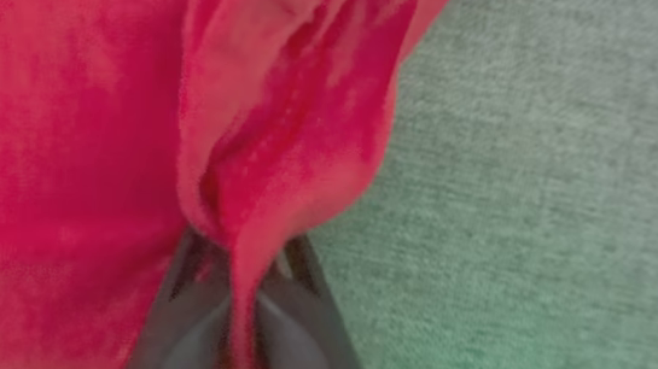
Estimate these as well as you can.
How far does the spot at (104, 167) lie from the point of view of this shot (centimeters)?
8.6

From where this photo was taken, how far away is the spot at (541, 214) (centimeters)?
10.2

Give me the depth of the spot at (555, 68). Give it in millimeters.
101

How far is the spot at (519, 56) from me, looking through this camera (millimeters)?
100

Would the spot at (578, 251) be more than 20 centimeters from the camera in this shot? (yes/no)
No.

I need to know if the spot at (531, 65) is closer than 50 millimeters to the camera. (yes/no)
No.

